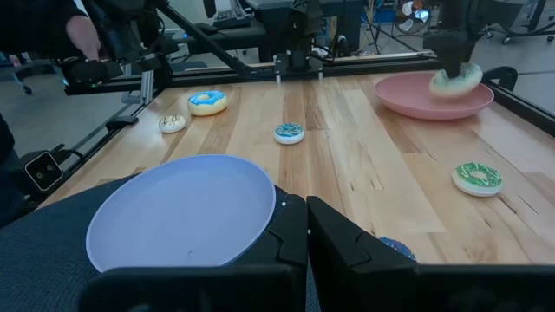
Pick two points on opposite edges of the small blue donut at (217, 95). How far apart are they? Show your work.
True size ≈ 7.4 cm
Edges: (189, 98), (224, 96)
Size in pixels = sqrt((224 - 189)^2 + (98 - 96)^2) = 35 px
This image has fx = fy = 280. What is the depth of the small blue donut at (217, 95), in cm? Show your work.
Distance from the camera = focal length * true size / size in pixels = 280 * 7.4 / 35 = 59.2 cm
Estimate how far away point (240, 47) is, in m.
1.157
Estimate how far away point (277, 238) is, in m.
0.070
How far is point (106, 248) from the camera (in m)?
0.271
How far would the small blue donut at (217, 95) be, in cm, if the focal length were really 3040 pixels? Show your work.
Distance from the camera = focal length * true size / size in pixels = 3040 * 7.4 / 35 = 642.7 cm
